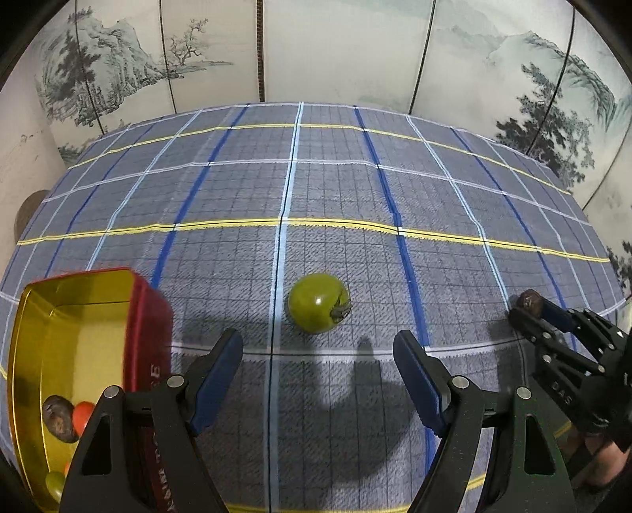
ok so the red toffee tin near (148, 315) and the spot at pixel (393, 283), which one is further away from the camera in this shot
The spot at pixel (393, 283)
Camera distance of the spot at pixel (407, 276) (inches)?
Approximately 7.2 inches
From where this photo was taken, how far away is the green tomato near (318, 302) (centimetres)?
Approximately 13.4 centimetres
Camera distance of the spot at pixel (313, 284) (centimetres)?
Approximately 13.9 centimetres
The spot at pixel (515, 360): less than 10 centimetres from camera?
No
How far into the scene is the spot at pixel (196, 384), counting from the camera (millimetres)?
Approximately 69 millimetres
